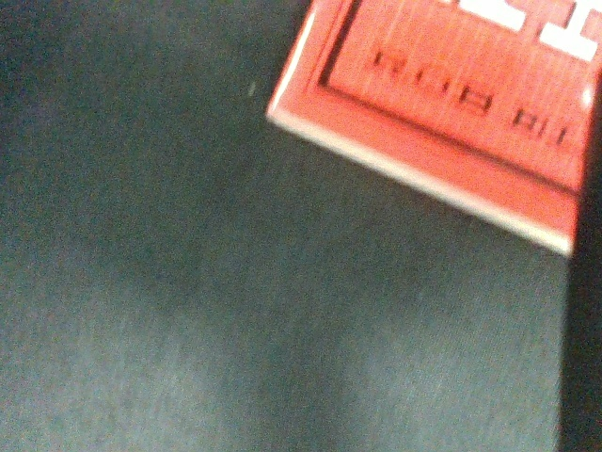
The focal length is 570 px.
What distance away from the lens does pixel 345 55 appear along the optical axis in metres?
0.108

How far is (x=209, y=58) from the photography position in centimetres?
11.7

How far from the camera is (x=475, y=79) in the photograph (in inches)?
4.16

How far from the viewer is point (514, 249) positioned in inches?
4.56

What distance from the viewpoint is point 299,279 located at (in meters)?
0.117

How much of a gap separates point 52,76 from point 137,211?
0.107ft

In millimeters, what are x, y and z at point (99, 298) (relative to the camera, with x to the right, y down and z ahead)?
(-42, 15, 118)

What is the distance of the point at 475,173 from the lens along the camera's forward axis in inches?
4.19

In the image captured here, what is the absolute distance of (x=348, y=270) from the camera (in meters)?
0.117

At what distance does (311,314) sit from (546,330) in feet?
0.155

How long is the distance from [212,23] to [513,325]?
86 mm

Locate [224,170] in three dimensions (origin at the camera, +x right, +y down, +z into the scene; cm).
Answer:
(-1.6, -1.2, 11.7)

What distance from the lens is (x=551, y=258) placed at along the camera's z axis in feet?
0.380

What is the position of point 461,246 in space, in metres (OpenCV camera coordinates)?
(0.032, 0.004, 0.116)

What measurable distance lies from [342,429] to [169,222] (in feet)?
0.181

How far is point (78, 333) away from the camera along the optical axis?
0.388 feet

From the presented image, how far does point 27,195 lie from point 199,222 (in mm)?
36

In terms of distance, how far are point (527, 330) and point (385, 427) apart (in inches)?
1.37
